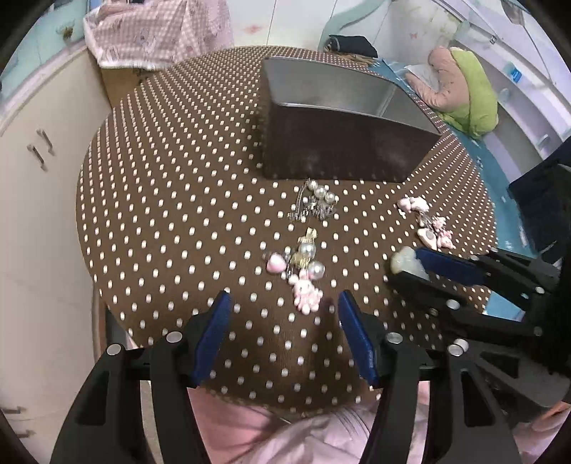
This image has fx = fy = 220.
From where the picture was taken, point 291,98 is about 19 cm away.
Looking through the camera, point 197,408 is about 9 cm away.
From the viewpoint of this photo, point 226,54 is 29 cm away.
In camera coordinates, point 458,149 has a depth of 27 cm.
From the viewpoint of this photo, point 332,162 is 16 cm away.
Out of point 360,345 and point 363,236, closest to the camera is point 360,345.
